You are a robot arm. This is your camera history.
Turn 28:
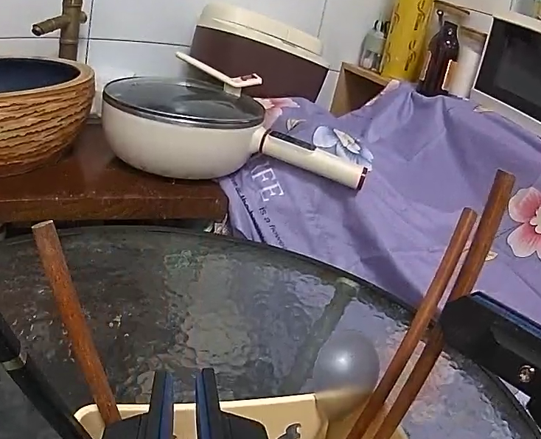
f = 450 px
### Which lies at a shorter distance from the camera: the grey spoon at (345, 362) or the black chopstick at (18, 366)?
the black chopstick

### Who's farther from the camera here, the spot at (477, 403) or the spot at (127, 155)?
the spot at (127, 155)

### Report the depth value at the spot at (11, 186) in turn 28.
roughly 601 mm

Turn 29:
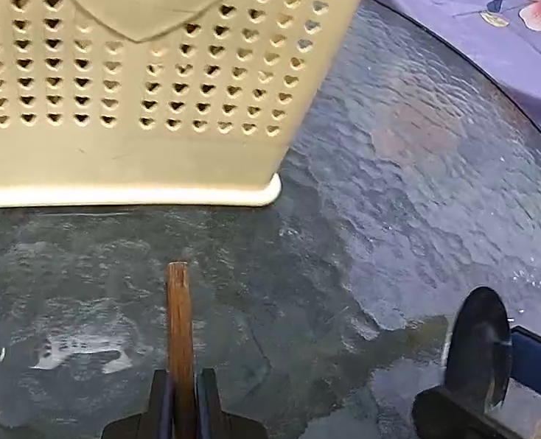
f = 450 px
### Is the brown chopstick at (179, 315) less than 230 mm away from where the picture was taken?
yes

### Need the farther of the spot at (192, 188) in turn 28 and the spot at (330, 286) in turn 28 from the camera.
the spot at (192, 188) in turn 28

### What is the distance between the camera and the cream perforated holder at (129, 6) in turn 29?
roughly 109 mm

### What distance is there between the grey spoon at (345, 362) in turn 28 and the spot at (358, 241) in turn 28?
roughly 571 mm

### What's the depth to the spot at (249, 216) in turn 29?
roughly 187 mm

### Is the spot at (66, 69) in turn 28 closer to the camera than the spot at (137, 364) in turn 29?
no

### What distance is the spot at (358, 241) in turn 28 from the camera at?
roughly 757 mm

